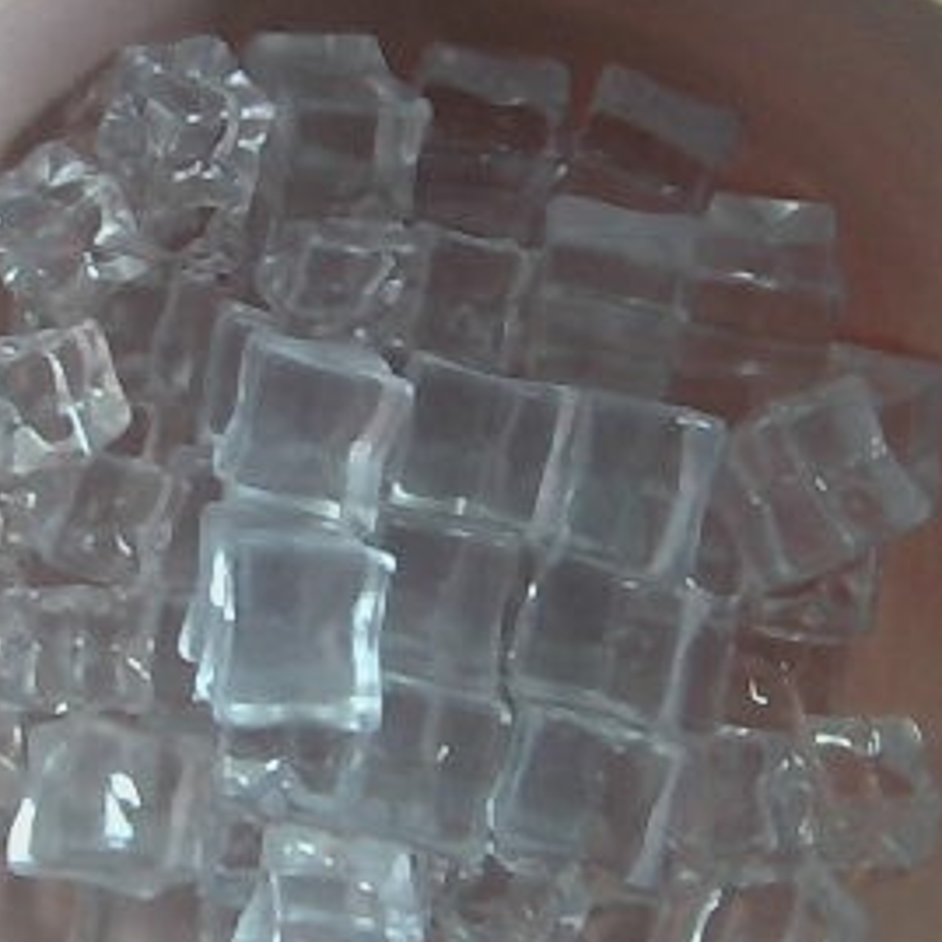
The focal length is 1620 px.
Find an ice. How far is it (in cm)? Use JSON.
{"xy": [43, 404], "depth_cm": 24.2}
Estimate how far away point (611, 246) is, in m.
0.24
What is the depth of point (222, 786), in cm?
24.3
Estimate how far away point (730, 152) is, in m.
0.25
